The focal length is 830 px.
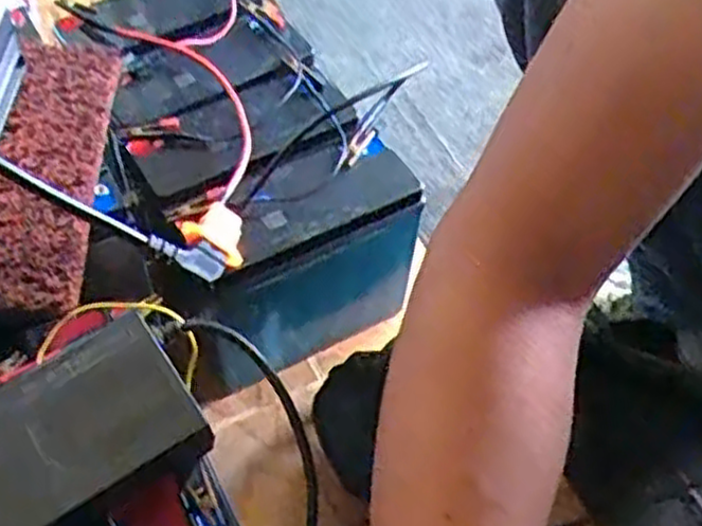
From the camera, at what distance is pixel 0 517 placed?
0.370 m

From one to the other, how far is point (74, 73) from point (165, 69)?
97 millimetres

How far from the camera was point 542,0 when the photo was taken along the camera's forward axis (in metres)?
0.385

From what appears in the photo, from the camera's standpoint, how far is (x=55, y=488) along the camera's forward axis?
0.377 m

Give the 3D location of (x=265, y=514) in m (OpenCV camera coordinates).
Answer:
(-0.065, 0.190, 0.619)

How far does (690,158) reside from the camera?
1.089ft

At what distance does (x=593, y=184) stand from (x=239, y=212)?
10.76 inches

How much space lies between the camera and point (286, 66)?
66.2cm

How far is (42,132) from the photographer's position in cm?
51.2

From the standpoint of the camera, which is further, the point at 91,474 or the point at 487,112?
the point at 487,112

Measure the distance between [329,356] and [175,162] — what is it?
0.210 meters

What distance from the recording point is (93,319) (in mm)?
487

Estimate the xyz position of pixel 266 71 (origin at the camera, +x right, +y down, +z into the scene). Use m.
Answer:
(-0.068, -0.153, 0.658)

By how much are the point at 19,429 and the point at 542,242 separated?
10.16 inches

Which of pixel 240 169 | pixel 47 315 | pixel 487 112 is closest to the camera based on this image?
pixel 47 315

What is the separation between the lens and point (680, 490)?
24.35 inches

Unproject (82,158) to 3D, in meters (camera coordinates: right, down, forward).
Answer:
(-0.173, -0.068, 0.521)

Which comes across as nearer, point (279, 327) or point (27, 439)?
point (27, 439)

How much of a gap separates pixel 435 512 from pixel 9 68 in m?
0.383

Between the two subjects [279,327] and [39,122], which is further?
[279,327]

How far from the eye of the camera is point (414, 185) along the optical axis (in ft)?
1.976

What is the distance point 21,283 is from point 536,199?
0.948 feet

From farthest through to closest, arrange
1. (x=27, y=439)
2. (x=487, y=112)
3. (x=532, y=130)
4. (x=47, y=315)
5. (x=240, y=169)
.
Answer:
(x=487, y=112)
(x=240, y=169)
(x=47, y=315)
(x=27, y=439)
(x=532, y=130)
